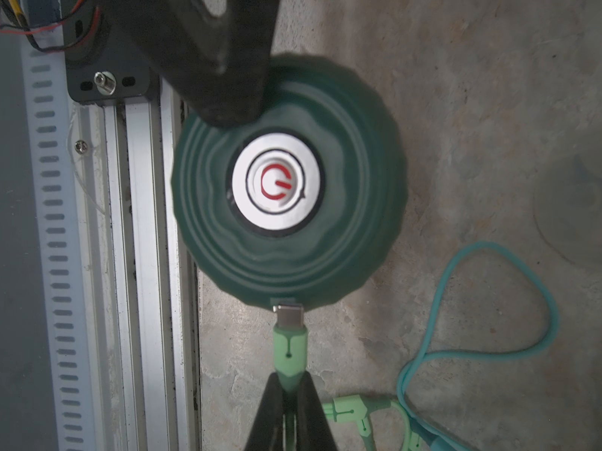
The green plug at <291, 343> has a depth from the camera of 78 mm.
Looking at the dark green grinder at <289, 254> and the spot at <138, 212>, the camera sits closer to the dark green grinder at <289, 254>.
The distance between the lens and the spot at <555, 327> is 173 mm.
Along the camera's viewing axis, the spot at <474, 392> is 180 mm out.
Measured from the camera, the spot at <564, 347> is 174 mm away.
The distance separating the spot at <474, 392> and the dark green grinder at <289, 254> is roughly 193 mm.
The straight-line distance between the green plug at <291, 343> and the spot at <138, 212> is 183 mm.
